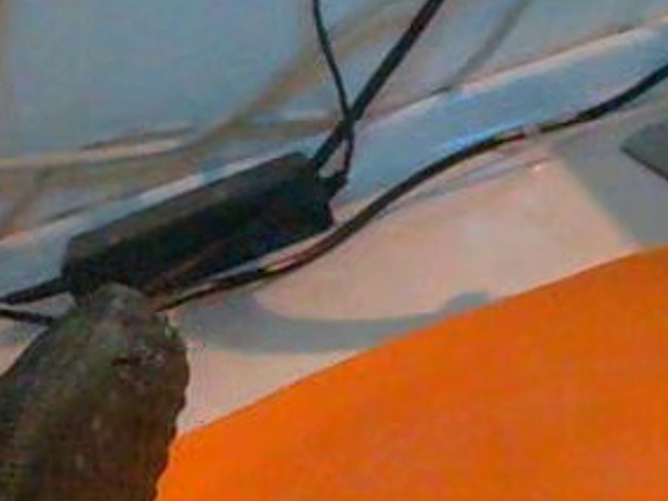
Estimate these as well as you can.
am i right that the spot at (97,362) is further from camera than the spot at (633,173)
no
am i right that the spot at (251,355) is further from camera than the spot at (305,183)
no
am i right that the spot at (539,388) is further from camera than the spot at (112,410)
yes
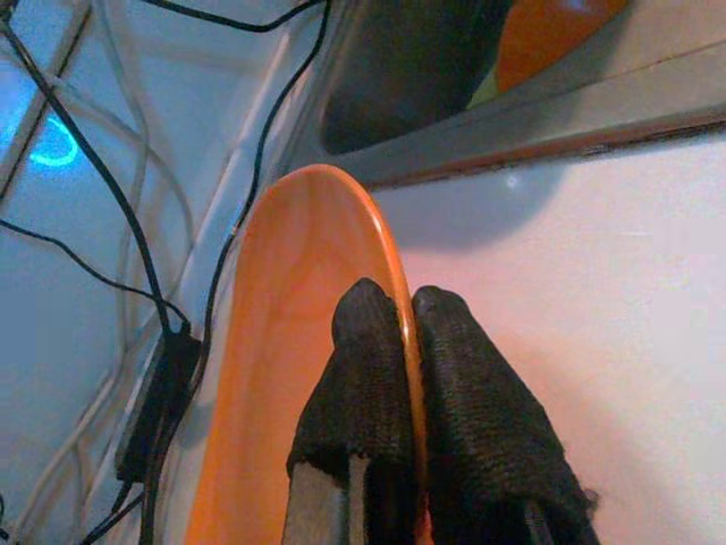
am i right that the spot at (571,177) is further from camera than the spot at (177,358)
no
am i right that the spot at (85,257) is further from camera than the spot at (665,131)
yes
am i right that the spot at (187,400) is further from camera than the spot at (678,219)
yes
